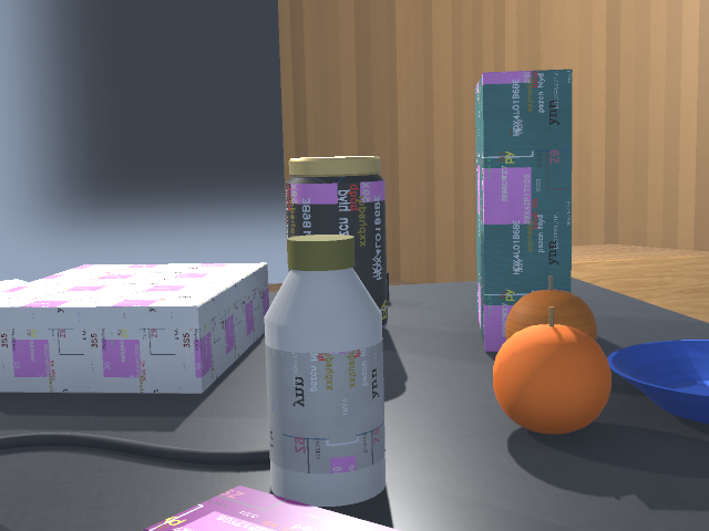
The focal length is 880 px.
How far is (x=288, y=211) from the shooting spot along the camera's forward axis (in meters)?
0.726

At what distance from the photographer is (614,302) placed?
85.3 centimetres

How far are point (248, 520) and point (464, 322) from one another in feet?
1.717

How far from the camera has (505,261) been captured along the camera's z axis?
65.2cm

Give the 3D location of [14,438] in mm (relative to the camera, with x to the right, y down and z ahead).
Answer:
(-181, 92, 470)

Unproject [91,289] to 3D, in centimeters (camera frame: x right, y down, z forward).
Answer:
(-19.2, 1.7, 64.3)

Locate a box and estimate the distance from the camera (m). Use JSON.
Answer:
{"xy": [127, 328], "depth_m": 0.568}

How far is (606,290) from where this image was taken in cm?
92.3

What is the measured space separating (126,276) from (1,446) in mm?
257

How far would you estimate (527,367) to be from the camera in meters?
0.452

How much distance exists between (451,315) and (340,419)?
0.439 m

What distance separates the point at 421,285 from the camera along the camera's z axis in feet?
3.231

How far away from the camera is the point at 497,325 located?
0.659m

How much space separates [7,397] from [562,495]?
0.365m

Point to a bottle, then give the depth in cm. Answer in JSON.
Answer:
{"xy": [325, 378], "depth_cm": 37.7}

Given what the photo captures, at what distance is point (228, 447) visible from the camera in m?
0.465
